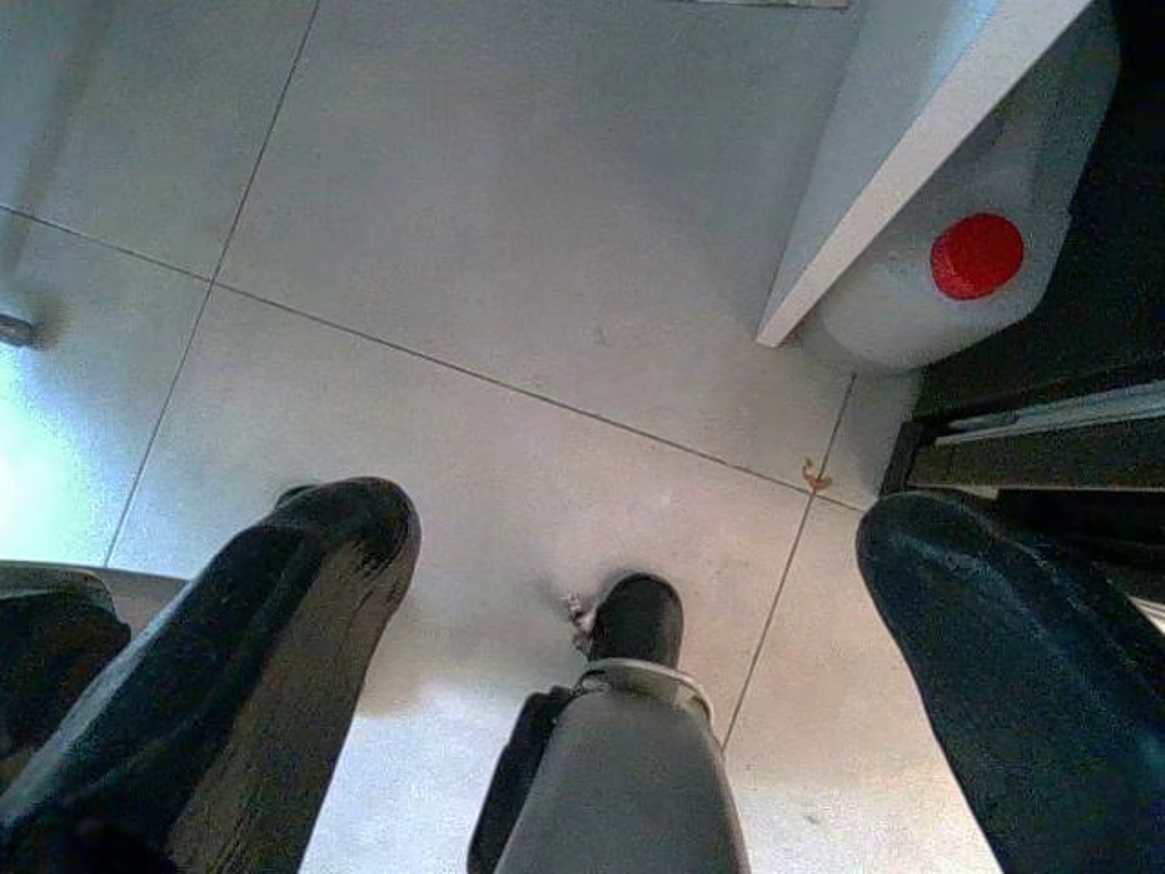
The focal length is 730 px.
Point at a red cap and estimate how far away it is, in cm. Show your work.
Location: (965, 263)
Edges: (964, 217), (990, 295)
Size in pixels = sqrt((990 - 964)^2 + (295 - 217)^2) = 82 px
Actual size ≈ 4.6 cm
Depth = focal length * actual size / size in pixels = 730 * 4.6 / 82 = 41.0 cm
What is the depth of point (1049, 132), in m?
0.42
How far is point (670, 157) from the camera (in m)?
0.64
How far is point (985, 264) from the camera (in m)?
0.41
